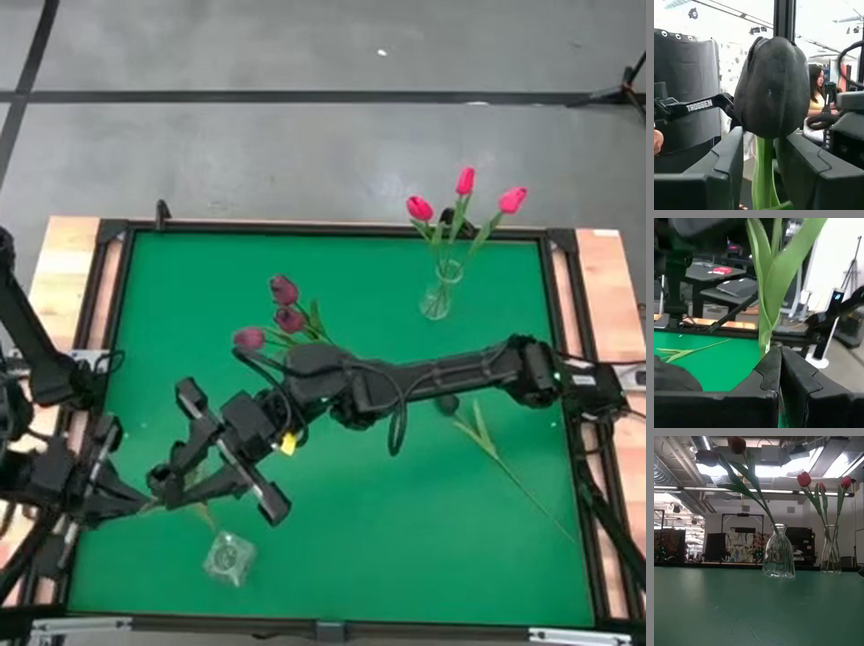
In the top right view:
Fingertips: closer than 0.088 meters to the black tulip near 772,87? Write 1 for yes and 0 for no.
1
